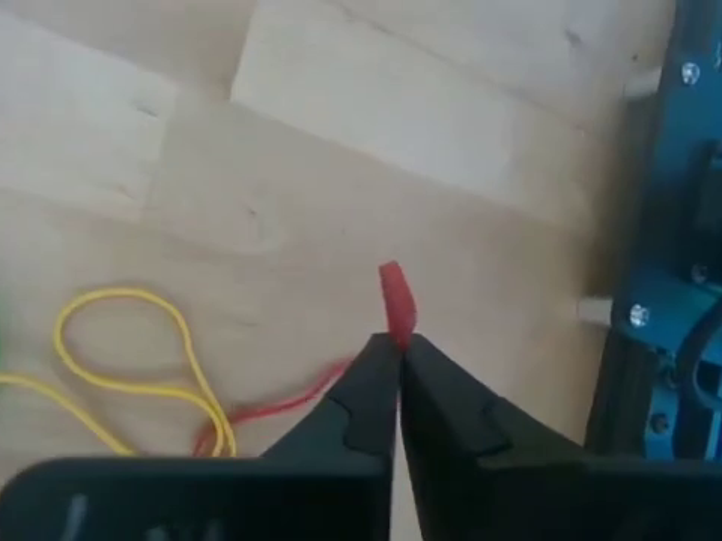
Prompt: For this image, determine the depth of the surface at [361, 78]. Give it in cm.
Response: Roughly 17.4 cm

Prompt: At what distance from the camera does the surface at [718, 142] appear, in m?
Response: Roughly 0.216 m

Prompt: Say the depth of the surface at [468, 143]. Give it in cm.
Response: Roughly 19.4 cm

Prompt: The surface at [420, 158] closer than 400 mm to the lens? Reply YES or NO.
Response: YES

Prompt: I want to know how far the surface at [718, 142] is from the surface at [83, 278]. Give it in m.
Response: Roughly 0.256 m

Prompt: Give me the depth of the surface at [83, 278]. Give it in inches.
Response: Roughly 5.5 in

